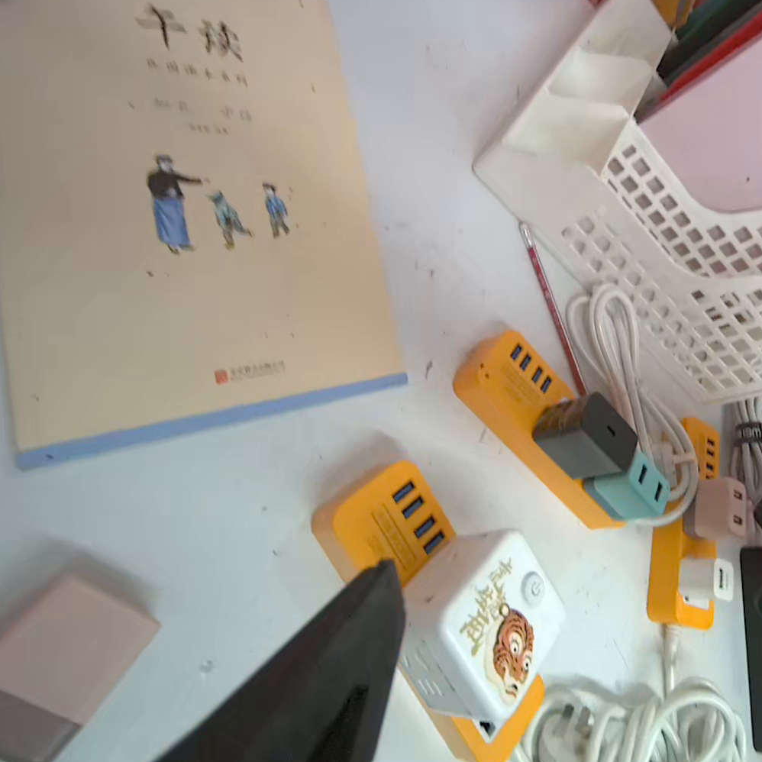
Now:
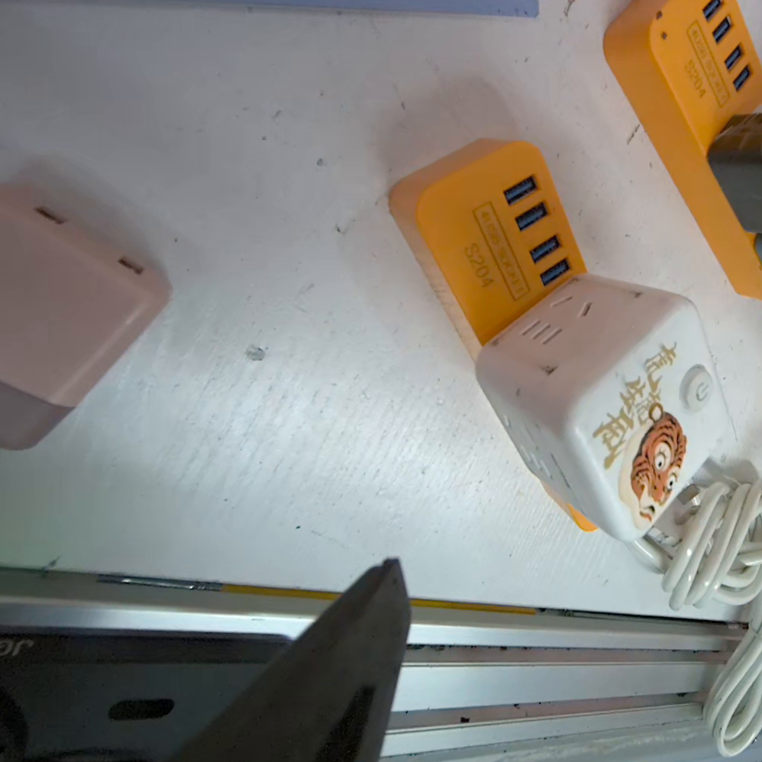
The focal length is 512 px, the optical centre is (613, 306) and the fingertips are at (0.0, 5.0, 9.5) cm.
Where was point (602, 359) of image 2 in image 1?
[460, 580]
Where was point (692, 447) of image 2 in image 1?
[539, 634]
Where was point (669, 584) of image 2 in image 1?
out of view
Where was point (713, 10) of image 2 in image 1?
[516, 353]
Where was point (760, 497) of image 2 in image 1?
[654, 711]
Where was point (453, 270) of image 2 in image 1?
[359, 557]
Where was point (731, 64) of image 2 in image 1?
[536, 379]
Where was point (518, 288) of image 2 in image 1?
[407, 559]
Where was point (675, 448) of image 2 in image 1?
[525, 636]
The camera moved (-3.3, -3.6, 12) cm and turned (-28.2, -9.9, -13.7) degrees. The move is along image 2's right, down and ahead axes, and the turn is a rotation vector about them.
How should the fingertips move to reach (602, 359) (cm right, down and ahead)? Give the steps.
Match in image 1: (460, 580)
Lens distortion: small, but non-square pixels can throw off triangulation
Depth by eye ≈ 14.3 cm
Right of the camera = (x − centre x) × depth ÷ focal length = (602 − 613) × 14.3 ÷ 512 = -0.3 cm
Down from the camera = (y − centre y) × depth ÷ focal length = (359 − 306) × 14.3 ÷ 512 = 1.5 cm
From the fingertips = (right, down, depth) − fingertips = (-0.3, 1.5, 14.3) − (0.0, 5.0, 9.5) = (-0.3, -3.5, 4.8) cm
Between the fingers? no
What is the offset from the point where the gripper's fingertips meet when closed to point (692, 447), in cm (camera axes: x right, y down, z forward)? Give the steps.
Match in image 1: (539, 634)
Lens distortion: small, but non-square pixels can throw off triangulation
Depth by eye ≈ 16.7 cm
Right of the camera ≈ 2.6 cm
Down from the camera ≈ 4.3 cm
From the fingertips = (right, down, depth) − fingertips = (2.6, 4.3, 16.7) − (0.0, 5.0, 9.5) = (2.6, -0.7, 7.2) cm
Between the fingers? no
